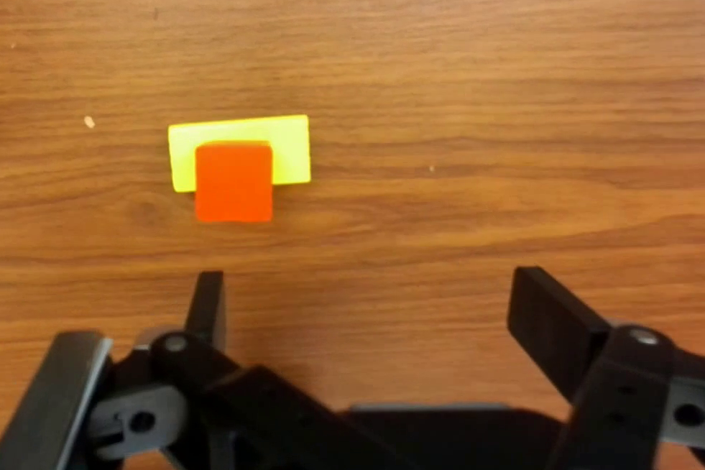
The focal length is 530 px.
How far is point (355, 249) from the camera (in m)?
0.27
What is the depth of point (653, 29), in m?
0.24
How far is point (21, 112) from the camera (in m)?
0.25
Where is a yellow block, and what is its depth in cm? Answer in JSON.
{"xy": [282, 131], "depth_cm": 22.5}
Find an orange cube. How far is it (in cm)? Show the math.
Pixel: (231, 162)
Edges: (233, 141), (233, 221)
Size in the image = 221 − 141 = 80 px
Physical size ≈ 3.2 cm
Distance from the camera = focal length × physical size / size in the image = 530 × 3.2 / 80 = 21.2 cm
